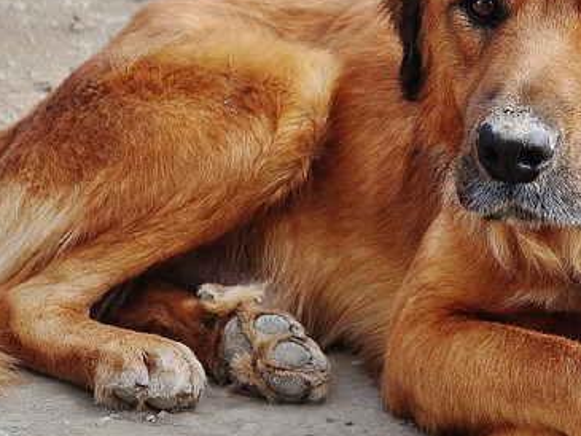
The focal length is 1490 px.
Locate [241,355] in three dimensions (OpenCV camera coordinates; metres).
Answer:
(-0.13, 0.36, 3.96)

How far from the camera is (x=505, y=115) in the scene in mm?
3034

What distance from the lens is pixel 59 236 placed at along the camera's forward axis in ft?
14.2

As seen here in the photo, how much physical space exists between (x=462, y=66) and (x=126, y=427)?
46.7 inches

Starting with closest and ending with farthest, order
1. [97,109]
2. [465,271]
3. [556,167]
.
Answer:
[556,167]
[465,271]
[97,109]

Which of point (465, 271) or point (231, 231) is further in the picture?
point (231, 231)

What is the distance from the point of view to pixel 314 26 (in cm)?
466

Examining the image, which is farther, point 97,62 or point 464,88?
point 97,62

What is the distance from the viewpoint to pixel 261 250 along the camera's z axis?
455 cm

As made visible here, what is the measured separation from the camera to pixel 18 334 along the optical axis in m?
4.09

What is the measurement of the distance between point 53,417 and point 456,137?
1.20 metres

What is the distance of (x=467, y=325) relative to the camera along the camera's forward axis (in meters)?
3.57

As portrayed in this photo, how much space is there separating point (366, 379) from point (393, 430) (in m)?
0.51

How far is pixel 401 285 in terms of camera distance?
13.3ft

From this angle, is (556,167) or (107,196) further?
(107,196)

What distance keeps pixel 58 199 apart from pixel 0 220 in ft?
0.60

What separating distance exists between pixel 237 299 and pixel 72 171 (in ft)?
2.04

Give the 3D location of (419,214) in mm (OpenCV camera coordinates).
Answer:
(366, -11, 4215)

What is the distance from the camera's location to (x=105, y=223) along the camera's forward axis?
4321mm

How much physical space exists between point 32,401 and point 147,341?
33 centimetres

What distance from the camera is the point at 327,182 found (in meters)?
4.49

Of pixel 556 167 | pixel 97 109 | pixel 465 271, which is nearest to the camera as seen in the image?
pixel 556 167

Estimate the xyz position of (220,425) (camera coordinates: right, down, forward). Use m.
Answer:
(-0.17, 0.51, 3.68)
